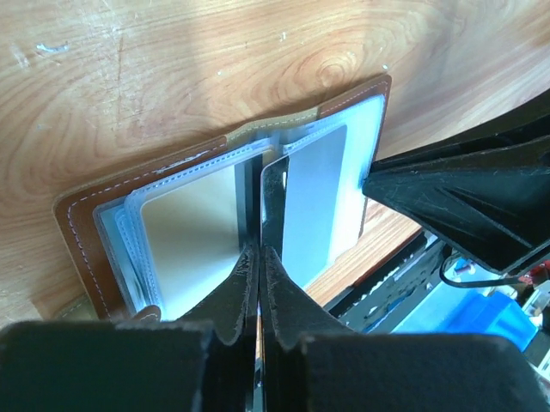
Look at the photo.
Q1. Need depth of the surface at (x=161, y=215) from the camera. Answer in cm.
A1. Approximately 12.0 cm.

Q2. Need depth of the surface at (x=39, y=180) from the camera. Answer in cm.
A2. Roughly 9.6 cm from the viewpoint.

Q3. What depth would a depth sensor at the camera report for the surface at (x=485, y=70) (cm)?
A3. The surface at (x=485, y=70) sits about 26.4 cm away.

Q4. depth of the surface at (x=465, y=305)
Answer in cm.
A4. It's 71.3 cm away.

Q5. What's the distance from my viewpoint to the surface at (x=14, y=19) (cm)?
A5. Around 7.8 cm.

